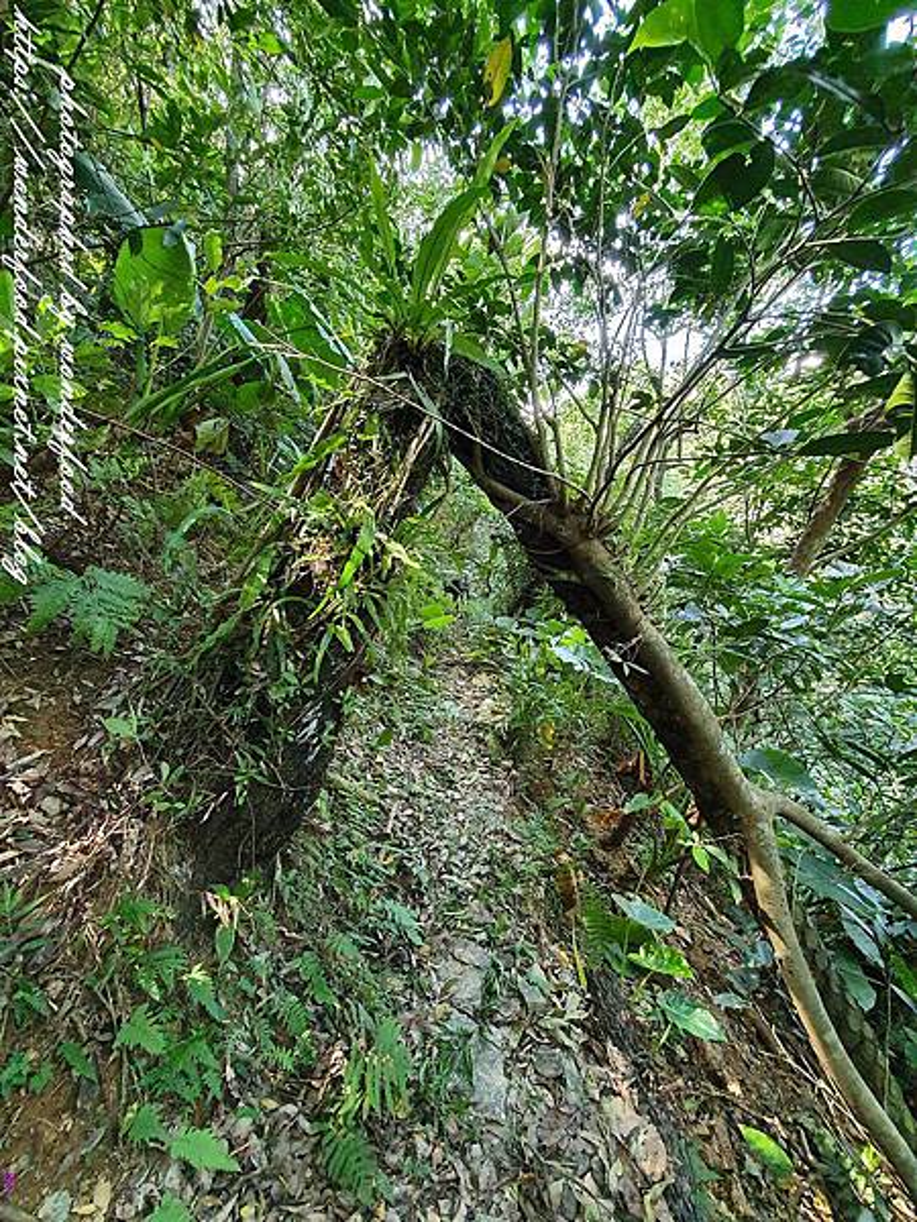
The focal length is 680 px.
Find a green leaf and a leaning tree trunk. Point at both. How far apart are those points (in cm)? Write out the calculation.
Green leaf: at (441, 245), depth ≈ 217.6 cm
Leaning tree trunk: at (292, 640), depth ≈ 228.9 cm
Offset in the image plane ≈ 136.1 cm
Depth offset = 228.9 - 217.6 = 11.3 cm
Straight-line distance = √(offset in the image plane² + depth offset²) = √(136.1² + 11.3²) = 136.6 cm
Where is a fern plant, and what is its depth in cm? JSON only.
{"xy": [88, 603], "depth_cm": 237.0}
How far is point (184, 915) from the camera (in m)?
2.132
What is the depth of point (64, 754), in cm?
222.8
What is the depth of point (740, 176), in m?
1.622
